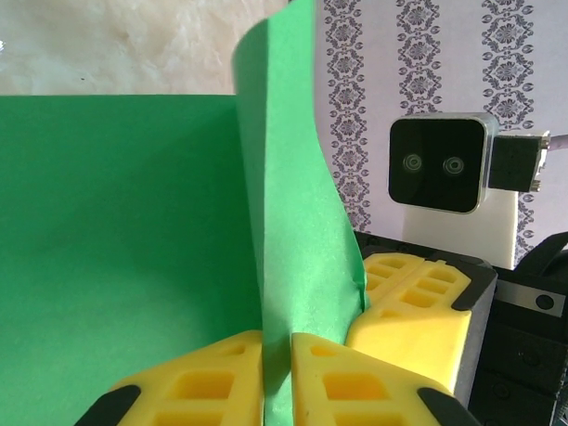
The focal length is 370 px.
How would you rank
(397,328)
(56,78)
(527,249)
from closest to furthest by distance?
(397,328)
(56,78)
(527,249)

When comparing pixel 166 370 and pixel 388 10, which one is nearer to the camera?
pixel 166 370

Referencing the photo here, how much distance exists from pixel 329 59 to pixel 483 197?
2.072 feet

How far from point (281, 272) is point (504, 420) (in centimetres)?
11.5

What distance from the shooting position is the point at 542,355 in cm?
13.3

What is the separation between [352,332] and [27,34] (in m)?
0.26

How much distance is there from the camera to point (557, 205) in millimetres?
606

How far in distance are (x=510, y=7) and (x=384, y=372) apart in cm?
72.1

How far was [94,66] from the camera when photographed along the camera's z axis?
26.9 centimetres

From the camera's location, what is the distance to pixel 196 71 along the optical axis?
1.263ft

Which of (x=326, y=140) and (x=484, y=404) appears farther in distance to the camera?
(x=326, y=140)

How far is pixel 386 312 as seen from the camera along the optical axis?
0.10 meters

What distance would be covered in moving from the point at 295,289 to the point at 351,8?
72.5cm

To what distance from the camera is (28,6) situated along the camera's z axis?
22.5 centimetres

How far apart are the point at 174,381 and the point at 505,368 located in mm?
130

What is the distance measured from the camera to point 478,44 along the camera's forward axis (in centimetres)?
61.4

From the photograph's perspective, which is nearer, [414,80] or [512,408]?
[512,408]

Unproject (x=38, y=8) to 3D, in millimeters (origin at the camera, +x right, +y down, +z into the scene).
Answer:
(-159, -132, 231)

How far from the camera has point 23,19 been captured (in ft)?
0.73

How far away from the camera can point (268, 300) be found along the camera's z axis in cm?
8.5

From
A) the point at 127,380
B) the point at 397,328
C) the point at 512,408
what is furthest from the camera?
the point at 512,408

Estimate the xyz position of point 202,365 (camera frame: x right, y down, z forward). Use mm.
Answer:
(-16, 30, 72)

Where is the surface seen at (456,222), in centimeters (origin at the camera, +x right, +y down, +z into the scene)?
(7.4, 0.4, 15.8)
